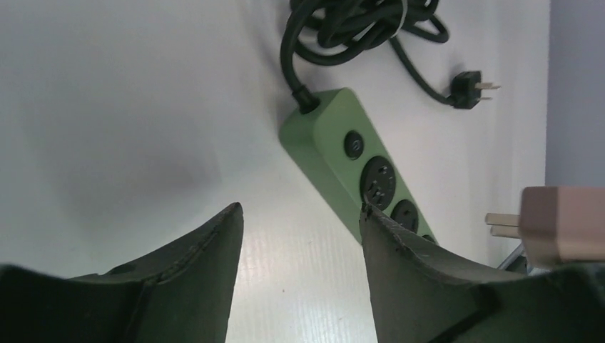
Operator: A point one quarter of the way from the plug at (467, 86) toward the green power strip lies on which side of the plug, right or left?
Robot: Left.
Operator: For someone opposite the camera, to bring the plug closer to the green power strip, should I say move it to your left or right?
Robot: Right.
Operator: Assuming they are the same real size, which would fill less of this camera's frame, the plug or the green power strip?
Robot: The plug.
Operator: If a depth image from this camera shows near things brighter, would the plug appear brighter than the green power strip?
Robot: No.
